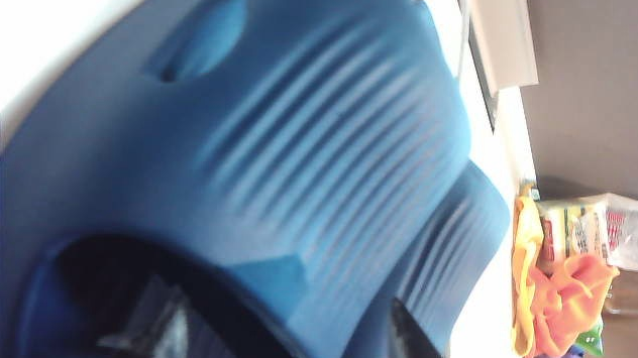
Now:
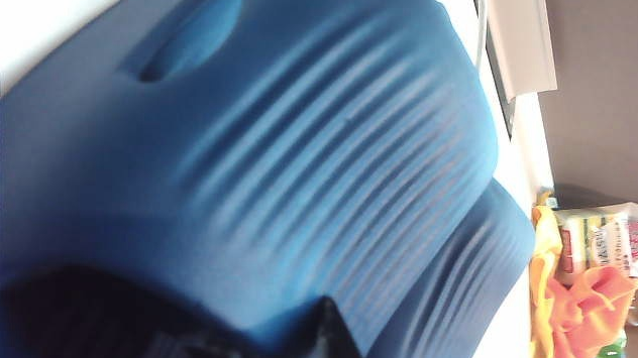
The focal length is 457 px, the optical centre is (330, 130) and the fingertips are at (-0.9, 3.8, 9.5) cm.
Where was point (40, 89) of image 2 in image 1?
[75, 88]
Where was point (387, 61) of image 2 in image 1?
[372, 61]
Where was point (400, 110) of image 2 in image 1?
[385, 104]
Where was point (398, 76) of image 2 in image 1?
[382, 74]
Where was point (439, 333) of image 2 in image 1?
[423, 300]
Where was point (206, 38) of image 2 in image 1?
[216, 43]
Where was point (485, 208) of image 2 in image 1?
[463, 188]
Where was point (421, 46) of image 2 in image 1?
[402, 49]
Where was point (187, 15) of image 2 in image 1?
[198, 21]
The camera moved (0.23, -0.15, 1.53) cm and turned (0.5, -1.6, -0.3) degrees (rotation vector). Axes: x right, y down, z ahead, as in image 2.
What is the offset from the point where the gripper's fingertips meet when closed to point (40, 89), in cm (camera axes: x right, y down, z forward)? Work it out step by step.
Same point in image 1: (75, 88)
Lens distortion: small
Without the rotation = (75, 88) rotated by (-0.5, 1.6, 0.3) degrees = (92, 91)
Disparity in x = 92 - 40 = 52 px
Pixels from centre = 92 - 330 = -238 px
Depth = (focal length × move right - pixels from centre × move ahead) / disparity = (457 × 0.23 - (-238) × 1.53) / 52 = (105.11 - (-364.14)) / 52 = 469.25 / 52 = 9.0 cm
Right of the camera = (x - centre x) × depth / focal length = (40 - 330) × 9.0 / 457 = -5.7 cm
Down from the camera = (y - centre y) × depth / focal length = (89 - 130) × 9.0 / 457 = -0.8 cm
Offset = (right, down, depth) - fingertips = (-5.7, -0.8, 9.0) - (-0.9, 3.8, 9.5) = (-4.8, -4.6, -0.5) cm
Between the fingers? no
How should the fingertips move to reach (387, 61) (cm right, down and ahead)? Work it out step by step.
Same point in image 1: (372, 61)
Lens distortion: small
Without the rotation = (372, 61) rotated by (-0.5, 1.6, 0.3) degrees = (385, 65)
Disparity in y = 65 - 61 = 4 px, too small to triangulate
Estimated depth ≈ 10.8 cm
Right of the camera = (x - centre x) × depth / focal length = (387 - 330) × 10.8 / 457 = 1.3 cm
Down from the camera = (y - centre y) × depth / focal length = (61 - 130) × 10.8 / 457 = -1.6 cm
Offset = (right, down, depth) - fingertips = (1.3, -1.6, 10.8) - (-0.9, 3.8, 9.5) = (2.2, -5.4, 1.3) cm
Between the fingers? no
